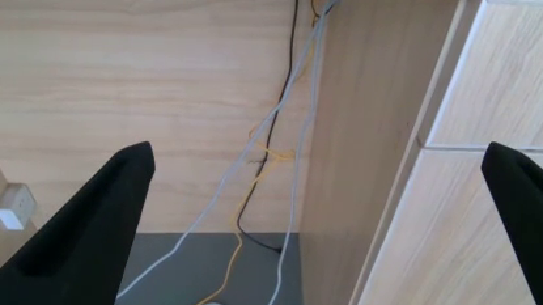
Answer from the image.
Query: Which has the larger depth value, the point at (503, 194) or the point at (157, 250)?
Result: point at (157, 250)
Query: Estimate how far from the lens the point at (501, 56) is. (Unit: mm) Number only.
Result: 310
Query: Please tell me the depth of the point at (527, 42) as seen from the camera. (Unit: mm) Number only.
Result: 301
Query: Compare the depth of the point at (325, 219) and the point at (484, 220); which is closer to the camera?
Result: point at (484, 220)
